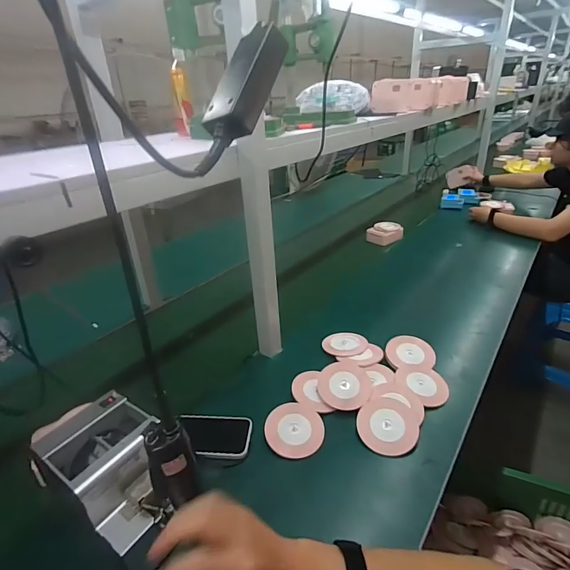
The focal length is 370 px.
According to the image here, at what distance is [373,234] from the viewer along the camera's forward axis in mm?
1338

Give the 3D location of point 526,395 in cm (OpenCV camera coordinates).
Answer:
(83.6, 38.2, 128.1)

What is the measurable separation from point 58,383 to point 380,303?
0.887 m

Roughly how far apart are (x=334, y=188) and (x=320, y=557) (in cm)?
212.8

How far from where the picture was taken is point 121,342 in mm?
983

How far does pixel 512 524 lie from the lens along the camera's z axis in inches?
35.73

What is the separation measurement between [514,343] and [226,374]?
1.092 m

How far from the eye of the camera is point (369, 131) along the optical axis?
3.238 ft

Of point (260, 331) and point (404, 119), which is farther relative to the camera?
point (404, 119)

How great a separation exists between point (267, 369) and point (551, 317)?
126.8cm

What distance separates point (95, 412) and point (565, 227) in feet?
4.819

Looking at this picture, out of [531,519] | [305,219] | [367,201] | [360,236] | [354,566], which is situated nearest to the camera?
[354,566]

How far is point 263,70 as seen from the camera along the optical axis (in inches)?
14.02

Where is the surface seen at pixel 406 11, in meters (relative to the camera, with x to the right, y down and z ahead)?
(0.609, -1.368, 1.851)

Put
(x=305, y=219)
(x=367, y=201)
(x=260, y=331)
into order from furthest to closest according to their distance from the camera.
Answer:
1. (x=305, y=219)
2. (x=367, y=201)
3. (x=260, y=331)

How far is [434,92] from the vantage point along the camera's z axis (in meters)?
1.250

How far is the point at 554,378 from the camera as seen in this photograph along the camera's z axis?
1487 mm

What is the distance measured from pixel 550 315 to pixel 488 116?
96.0cm

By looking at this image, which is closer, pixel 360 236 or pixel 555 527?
pixel 555 527

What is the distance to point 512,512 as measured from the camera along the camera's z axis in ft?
3.012

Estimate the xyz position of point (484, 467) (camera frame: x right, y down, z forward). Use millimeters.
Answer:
(516, 471, 959)

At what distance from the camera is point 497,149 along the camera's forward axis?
2466 mm

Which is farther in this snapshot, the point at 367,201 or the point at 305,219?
the point at 305,219
